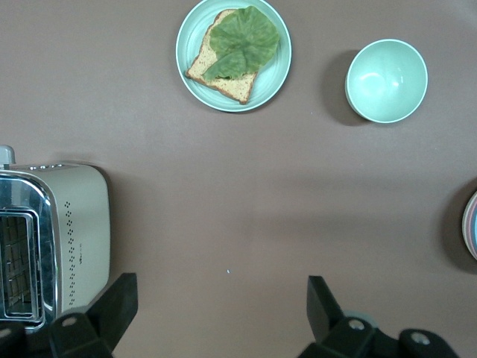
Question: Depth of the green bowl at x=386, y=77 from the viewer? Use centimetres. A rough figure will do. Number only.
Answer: 51

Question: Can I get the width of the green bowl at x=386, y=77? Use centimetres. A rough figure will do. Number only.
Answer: 13

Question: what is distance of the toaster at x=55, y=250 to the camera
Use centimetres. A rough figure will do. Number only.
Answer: 38

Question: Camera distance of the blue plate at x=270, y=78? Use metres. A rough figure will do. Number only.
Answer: 0.51

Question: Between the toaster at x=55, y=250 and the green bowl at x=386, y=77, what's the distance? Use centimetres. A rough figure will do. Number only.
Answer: 59

